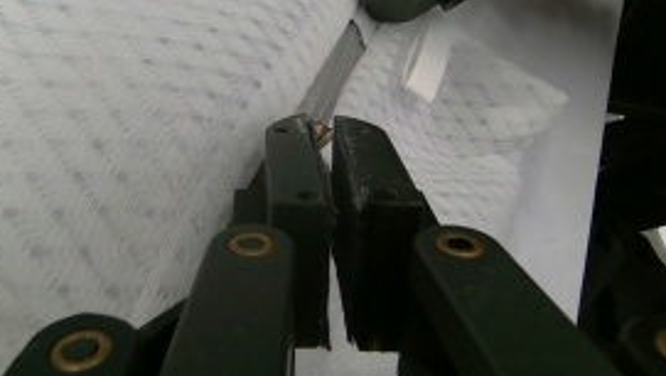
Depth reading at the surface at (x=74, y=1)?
Approx. 11.1 centimetres
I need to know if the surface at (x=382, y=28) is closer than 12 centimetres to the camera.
No
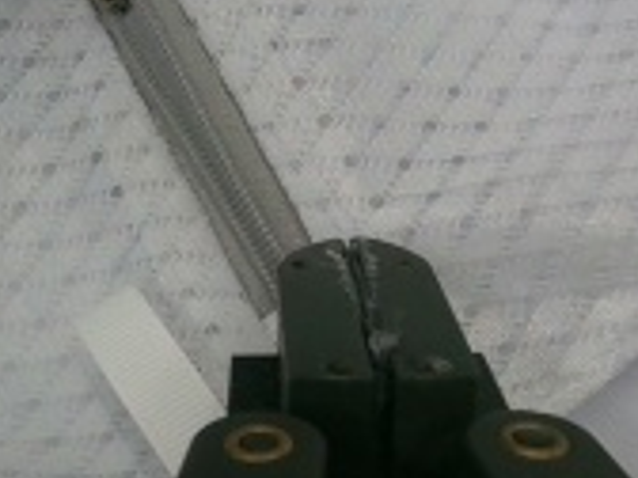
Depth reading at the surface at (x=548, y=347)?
Approx. 9.4 centimetres
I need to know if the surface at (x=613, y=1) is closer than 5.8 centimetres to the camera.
No
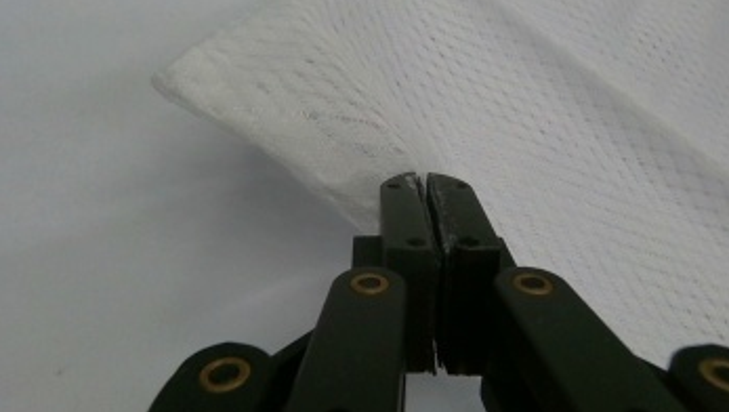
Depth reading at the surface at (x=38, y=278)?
Approx. 11.6 centimetres
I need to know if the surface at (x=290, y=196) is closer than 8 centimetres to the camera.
No
